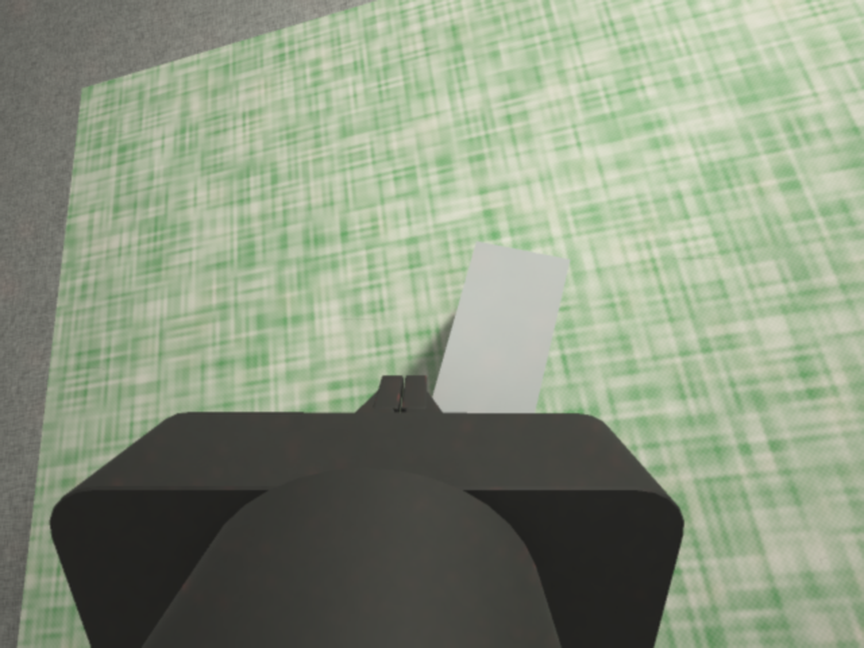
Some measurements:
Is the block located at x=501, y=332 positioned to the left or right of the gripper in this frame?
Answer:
right
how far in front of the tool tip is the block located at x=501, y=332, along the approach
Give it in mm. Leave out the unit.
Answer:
8
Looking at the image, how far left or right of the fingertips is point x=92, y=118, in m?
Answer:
left 0.300
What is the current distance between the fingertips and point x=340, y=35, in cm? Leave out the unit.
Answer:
31.2
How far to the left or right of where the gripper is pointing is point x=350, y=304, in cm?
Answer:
left 4.3
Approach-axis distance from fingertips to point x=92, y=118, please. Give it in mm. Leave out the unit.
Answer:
223
